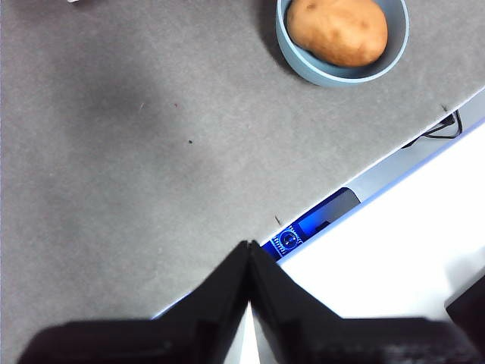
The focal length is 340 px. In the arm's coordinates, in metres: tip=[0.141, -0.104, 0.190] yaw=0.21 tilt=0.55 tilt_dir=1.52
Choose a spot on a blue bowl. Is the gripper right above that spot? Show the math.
Blue bowl: pixel (322, 73)
Where the gripper would land: (216, 251)
Error right in the image ≈ 0.083 m
Error up in the image ≈ 0.147 m
Image right, in the arm's axes = (cos(yaw), sin(yaw)) = (cos(0.21), sin(0.21)) = (0.978, 0.208)
Image up, in the arm's axes = (-sin(yaw), cos(yaw)) = (-0.208, 0.978)
Move = error right × image right + error up × image up = 0.083 × (0.978, 0.208) + 0.147 × (-0.208, 0.978) = (0.051, 0.161) m
Target = tip + move = (0.141, -0.104) + (0.051, 0.161) = (0.192, 0.057) m
Distance to move = √(0.051² + 0.161²) = 0.169 m
Lined up (within 0.02 m)? 0.169 ≥ 0.02, so no
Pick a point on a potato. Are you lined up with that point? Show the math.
Potato: pixel (344, 32)
Where the gripper would land: (216, 251)
Error right in the image ≈ 0.104 m
Error up in the image ≈ 0.185 m
Image right, in the arm's axes = (cos(yaw), sin(yaw)) = (cos(0.21), sin(0.21)) = (0.978, 0.208)
Image up, in the arm's axes = (-sin(yaw), cos(yaw)) = (-0.208, 0.978)
Move = error right × image right + error up × image up = 0.104 × (0.978, 0.208) + 0.185 × (-0.208, 0.978) = (0.063, 0.203) m
Target = tip + move = (0.141, -0.104) + (0.063, 0.203) = (0.204, 0.099) m
Distance to move = √(0.063² + 0.203²) = 0.213 m
Lined up (within 0.02 m)? 0.213 ≥ 0.02, so no
